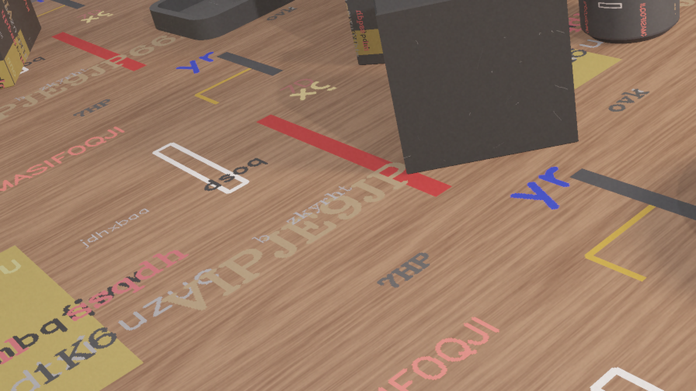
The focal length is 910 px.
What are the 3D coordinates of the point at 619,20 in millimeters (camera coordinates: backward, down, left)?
(-485, -93, -144)

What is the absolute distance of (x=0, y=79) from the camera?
2.073 ft

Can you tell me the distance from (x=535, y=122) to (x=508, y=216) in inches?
2.21

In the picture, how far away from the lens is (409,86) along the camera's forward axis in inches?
15.70

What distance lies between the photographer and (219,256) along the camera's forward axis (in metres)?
0.40

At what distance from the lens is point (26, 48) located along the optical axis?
68.6cm

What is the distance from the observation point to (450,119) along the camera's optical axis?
40.7 centimetres

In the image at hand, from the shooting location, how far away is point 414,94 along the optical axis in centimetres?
40.1

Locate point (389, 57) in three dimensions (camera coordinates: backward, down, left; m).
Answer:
(-0.392, -0.059, -0.018)

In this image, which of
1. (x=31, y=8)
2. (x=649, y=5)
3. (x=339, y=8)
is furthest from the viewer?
(x=31, y=8)

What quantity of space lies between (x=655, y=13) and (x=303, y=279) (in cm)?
25.0

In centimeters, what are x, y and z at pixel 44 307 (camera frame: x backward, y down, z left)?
(-38.9, 4.8, 12.9)

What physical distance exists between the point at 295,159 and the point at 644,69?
183mm

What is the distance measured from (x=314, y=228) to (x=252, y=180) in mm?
63

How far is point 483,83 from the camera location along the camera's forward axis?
0.40 metres

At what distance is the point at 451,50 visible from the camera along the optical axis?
391 mm

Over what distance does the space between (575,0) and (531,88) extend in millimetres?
187

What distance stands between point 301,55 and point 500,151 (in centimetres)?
20.0

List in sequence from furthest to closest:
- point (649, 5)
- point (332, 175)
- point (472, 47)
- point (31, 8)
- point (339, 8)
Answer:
point (31, 8), point (339, 8), point (649, 5), point (332, 175), point (472, 47)

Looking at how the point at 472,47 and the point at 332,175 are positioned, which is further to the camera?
the point at 332,175

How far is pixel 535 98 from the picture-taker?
40.4 centimetres
